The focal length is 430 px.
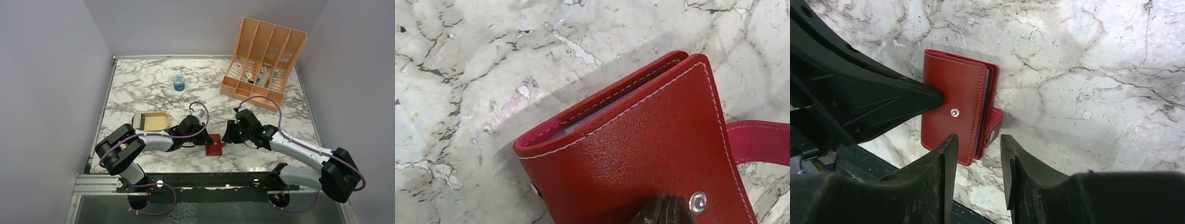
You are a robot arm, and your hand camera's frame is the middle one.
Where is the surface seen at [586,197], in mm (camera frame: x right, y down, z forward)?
(-1, 27, 136)

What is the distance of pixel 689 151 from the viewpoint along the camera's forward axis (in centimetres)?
15.2

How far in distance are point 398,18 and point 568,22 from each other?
4.7cm

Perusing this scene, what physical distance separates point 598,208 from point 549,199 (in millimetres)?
15

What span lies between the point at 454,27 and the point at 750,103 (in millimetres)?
130

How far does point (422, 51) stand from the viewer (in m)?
0.128

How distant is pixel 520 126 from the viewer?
0.143 m

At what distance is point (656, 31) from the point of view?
6.51 inches

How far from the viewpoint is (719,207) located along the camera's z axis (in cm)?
16.3

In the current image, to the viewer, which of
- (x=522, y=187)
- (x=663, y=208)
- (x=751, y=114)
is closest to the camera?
(x=663, y=208)

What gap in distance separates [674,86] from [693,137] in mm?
21

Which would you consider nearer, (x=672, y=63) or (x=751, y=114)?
(x=672, y=63)

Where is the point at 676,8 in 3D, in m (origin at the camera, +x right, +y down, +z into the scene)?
(0.033, -0.040, 0.169)

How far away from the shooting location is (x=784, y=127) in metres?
0.161

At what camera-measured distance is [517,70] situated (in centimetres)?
14.1

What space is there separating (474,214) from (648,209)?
0.175 ft

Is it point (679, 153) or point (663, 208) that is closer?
point (663, 208)

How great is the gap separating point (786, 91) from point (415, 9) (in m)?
0.167

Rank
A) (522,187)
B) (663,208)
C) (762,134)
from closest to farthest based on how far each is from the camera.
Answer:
(663,208) < (522,187) < (762,134)

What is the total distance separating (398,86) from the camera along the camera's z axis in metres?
0.126

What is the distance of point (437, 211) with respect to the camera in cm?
13.4

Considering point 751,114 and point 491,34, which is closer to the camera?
point 491,34

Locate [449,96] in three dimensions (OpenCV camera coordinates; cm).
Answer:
(-3.9, -0.4, 13.3)
